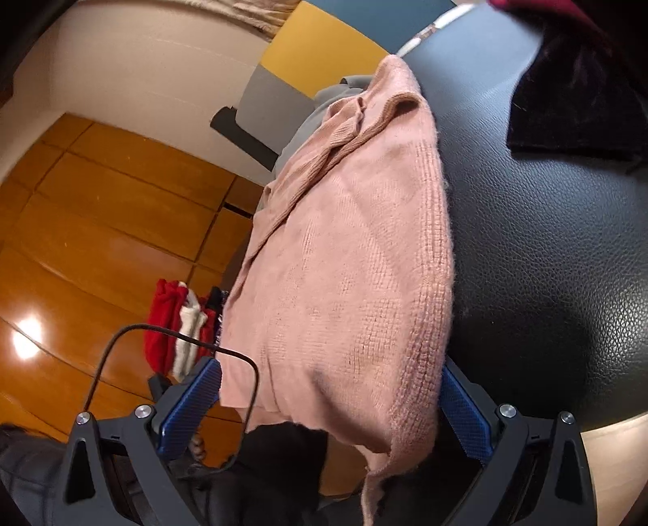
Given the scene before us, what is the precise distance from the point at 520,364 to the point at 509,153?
11.8 centimetres

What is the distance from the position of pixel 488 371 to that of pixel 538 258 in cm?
5.6

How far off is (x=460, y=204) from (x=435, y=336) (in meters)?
0.086

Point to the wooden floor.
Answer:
[101,202]

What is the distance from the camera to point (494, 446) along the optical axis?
2.01 inches

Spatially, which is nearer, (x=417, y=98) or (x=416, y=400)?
(x=416, y=400)

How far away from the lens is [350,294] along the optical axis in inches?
6.37

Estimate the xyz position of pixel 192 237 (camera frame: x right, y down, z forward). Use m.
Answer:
(-0.773, -0.272, 1.306)

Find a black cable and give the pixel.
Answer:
[117,335]

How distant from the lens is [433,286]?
0.338ft

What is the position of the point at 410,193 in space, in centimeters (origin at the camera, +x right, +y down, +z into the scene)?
(5.4, -5.7, 14.3)

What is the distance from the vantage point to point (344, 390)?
0.451 feet

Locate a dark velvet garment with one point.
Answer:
(575,89)

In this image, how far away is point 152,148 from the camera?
4.162 ft

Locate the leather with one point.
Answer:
(546, 263)

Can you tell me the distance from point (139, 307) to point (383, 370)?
1.346 m

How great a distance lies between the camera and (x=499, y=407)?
6.3cm

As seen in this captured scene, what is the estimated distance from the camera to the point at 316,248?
0.792 feet

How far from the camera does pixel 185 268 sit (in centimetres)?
123.7

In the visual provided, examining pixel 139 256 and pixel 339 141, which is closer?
pixel 339 141

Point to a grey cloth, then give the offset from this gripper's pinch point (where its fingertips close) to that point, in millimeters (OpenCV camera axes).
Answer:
(299, 133), offset (-100, -641, 749)
